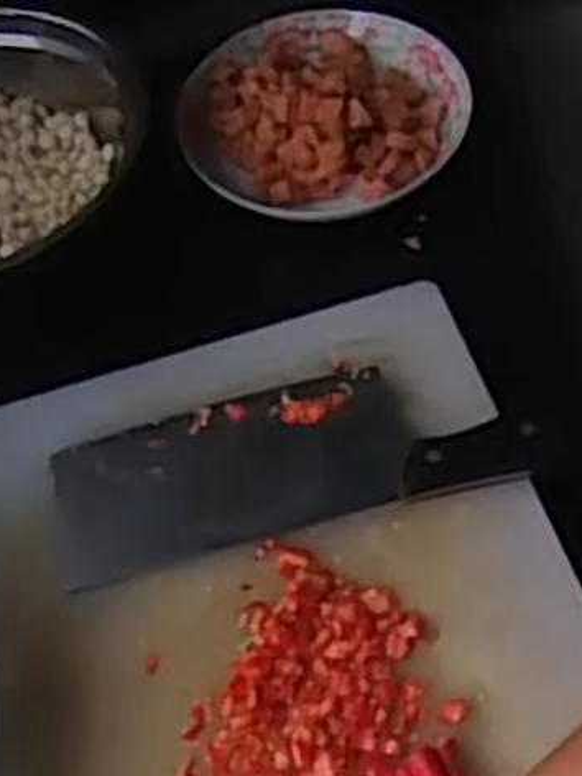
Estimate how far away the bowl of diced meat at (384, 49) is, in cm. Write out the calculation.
Opposite edges: (175, 111), (472, 111)
Physical size ≈ 18.2 cm
Size in the image = 472 − 175 = 297 px
Focal length ≈ 1300 px
Depth = focal length × physical size / size in the image = 1300 × 18.2 / 297 = 79.7 cm
